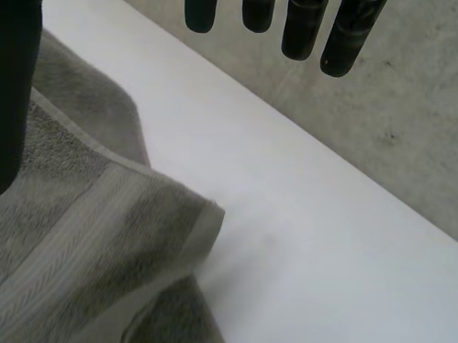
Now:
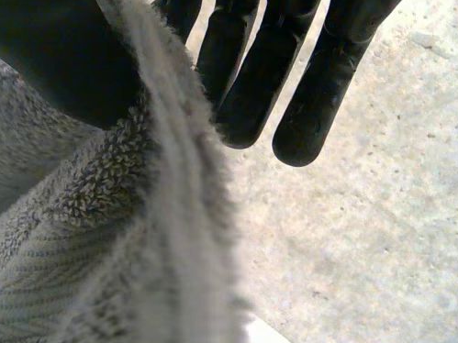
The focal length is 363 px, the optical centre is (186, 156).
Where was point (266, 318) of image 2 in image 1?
[453, 232]
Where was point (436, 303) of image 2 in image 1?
out of view
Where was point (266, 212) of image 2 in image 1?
out of view
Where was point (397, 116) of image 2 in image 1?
out of view
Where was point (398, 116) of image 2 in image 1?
out of view
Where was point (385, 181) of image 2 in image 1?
out of view
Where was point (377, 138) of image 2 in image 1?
out of view
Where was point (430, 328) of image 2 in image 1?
out of view
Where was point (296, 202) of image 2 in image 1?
out of view
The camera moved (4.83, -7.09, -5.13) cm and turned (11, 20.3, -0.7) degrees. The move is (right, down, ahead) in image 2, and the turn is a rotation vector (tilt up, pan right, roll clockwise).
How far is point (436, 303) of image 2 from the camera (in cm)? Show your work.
In image 1: out of view, so can't triangulate
Depth: about 60.2 cm
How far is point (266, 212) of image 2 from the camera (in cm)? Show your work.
In image 1: out of view, so can't triangulate
Depth: about 68.3 cm
